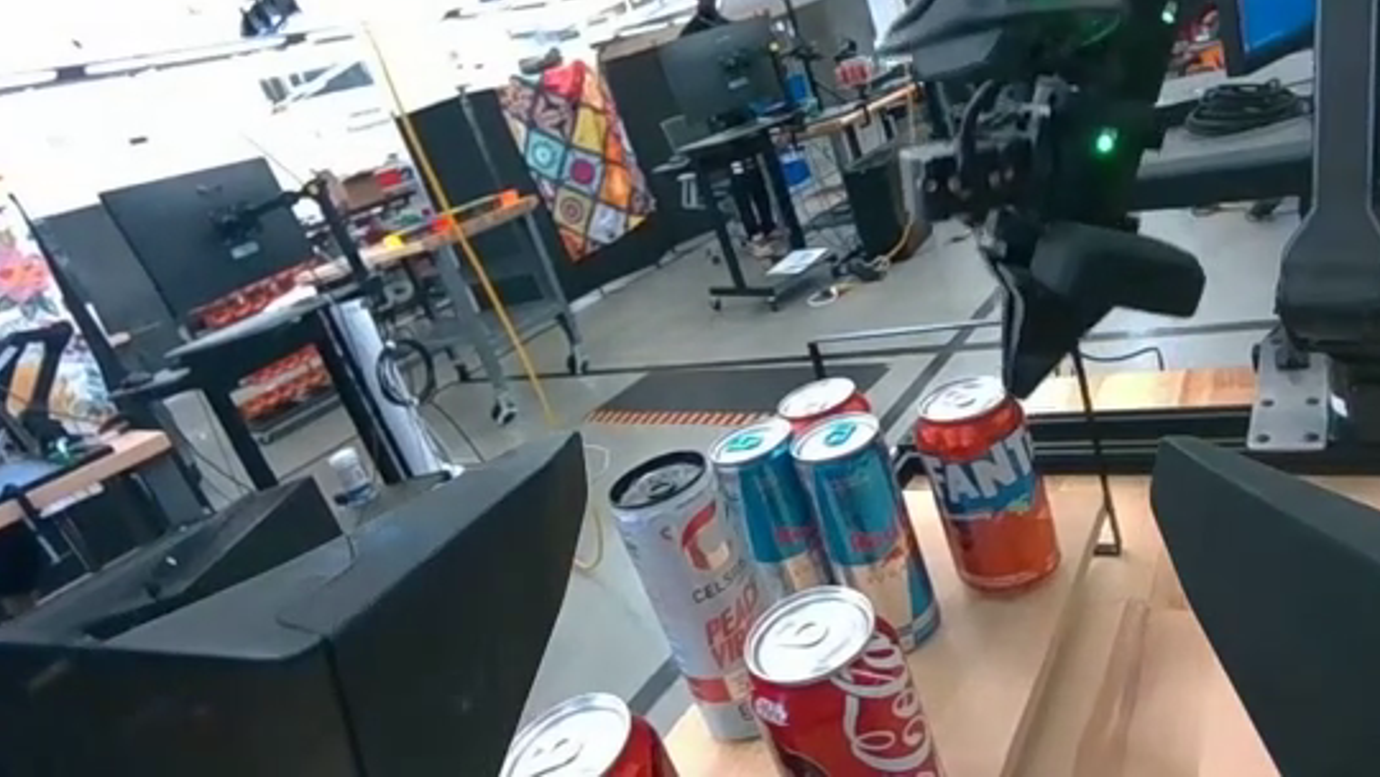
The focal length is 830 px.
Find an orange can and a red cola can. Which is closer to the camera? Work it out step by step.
Orange can: at (974, 443), depth ≈ 46.0 cm
Red cola can: at (831, 688), depth ≈ 30.4 cm
Comparison: 30.4 < 46.0
Closer to the camera: red cola can
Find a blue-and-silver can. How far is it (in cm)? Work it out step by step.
Position in the image: (844, 461)
Edges: (829, 419), (904, 647)
Size in the image = √((904 - 829)² + (647 - 419)²) = 240 px
Actual size ≈ 13.8 cm
Depth = focal length × actual size / size in the image = 830 × 13.8 / 240 = 47.7 cm
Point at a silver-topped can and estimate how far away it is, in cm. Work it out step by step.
Position in the image: (678, 530)
Edges: (661, 616), (755, 575)
Size in the image = √((755 - 661)² + (616 - 575)²) = 103 px
Actual size ≈ 5.3 cm
Depth = focal length × actual size / size in the image = 830 × 5.3 / 103 = 42.7 cm
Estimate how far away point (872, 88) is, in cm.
539.9
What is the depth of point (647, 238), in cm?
626.4
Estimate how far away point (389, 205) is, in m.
5.16
